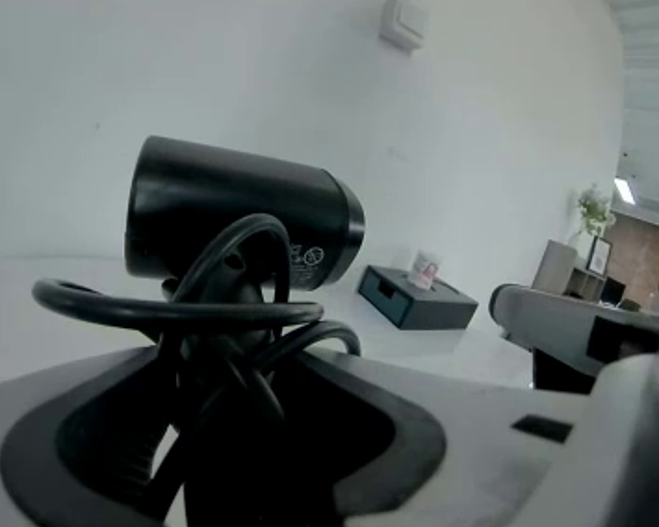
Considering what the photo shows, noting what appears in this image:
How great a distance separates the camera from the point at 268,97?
42.1 cm

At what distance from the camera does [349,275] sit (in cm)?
65.9

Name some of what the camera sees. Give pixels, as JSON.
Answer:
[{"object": "cord", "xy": [188, 307]}, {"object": "barrel", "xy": [240, 218]}]

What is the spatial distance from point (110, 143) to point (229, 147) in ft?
0.672

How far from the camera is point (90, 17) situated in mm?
218

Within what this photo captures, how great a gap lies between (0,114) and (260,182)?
1.718ft

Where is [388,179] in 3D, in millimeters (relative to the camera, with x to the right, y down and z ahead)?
(133, -176, 608)

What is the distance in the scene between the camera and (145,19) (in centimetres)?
26.7

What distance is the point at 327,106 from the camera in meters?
0.481

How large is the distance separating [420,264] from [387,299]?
0.106 metres

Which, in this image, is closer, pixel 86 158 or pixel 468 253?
pixel 86 158

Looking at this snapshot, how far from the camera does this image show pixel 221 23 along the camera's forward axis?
0.331 meters

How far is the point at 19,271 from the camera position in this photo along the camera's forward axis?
10.63 inches

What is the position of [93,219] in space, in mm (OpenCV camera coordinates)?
(-392, -63, 357)

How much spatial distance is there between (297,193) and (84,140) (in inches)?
17.09

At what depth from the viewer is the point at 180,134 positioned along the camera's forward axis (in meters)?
0.376

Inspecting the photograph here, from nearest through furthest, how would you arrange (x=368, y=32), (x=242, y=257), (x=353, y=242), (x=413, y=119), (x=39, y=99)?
1. (x=242, y=257)
2. (x=353, y=242)
3. (x=39, y=99)
4. (x=368, y=32)
5. (x=413, y=119)

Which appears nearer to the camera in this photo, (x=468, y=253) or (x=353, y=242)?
(x=353, y=242)
